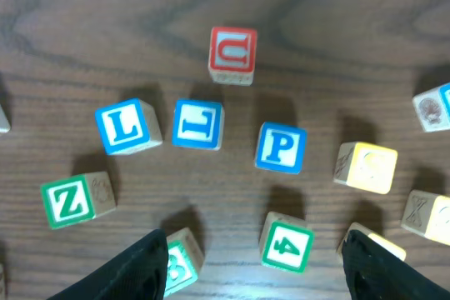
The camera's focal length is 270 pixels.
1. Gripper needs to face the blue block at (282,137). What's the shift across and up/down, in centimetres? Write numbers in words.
right two centimetres; up zero centimetres
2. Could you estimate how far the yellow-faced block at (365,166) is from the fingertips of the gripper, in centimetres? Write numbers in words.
twelve centimetres
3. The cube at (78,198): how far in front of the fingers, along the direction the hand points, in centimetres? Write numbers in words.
seven centimetres
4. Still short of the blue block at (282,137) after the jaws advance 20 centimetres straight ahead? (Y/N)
N
